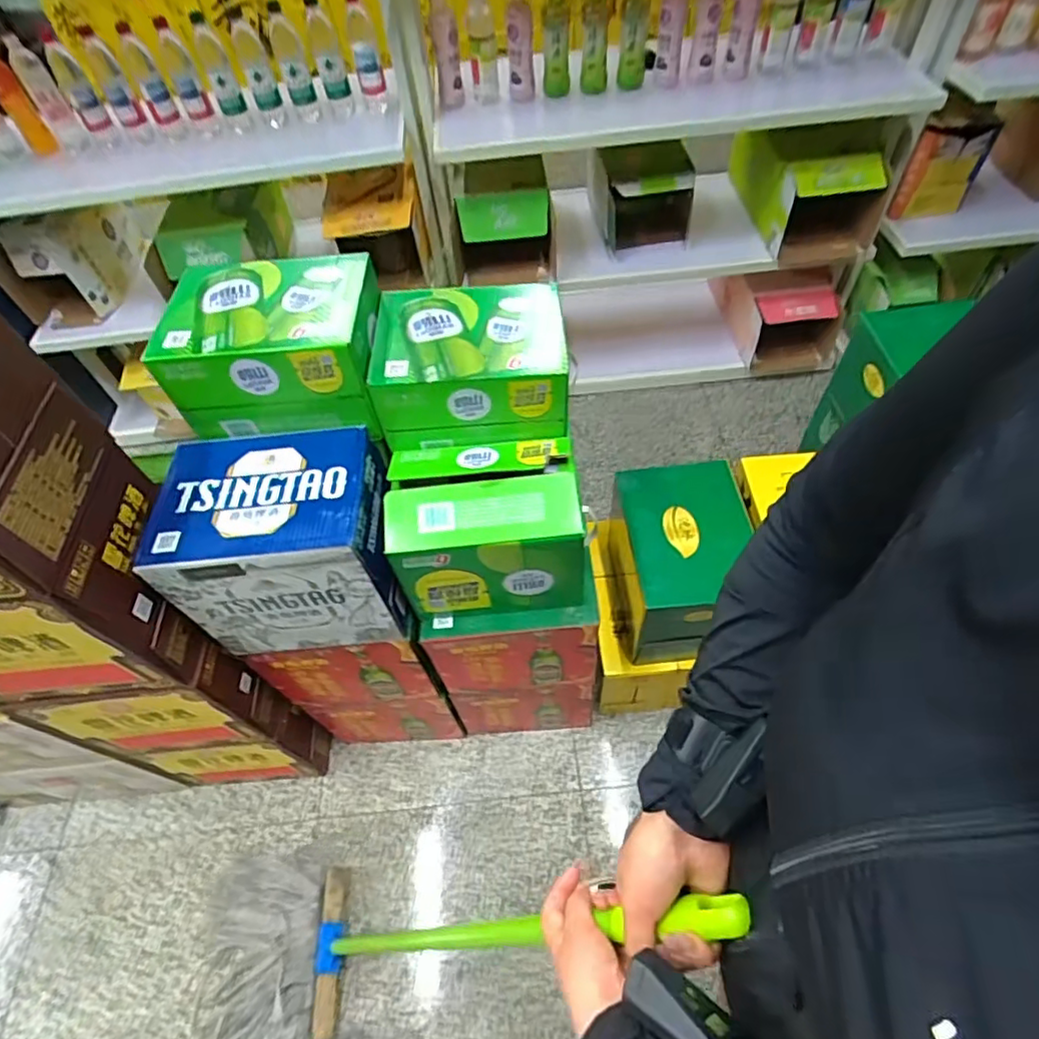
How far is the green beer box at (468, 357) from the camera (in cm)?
90.2
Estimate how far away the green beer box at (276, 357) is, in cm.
86.0
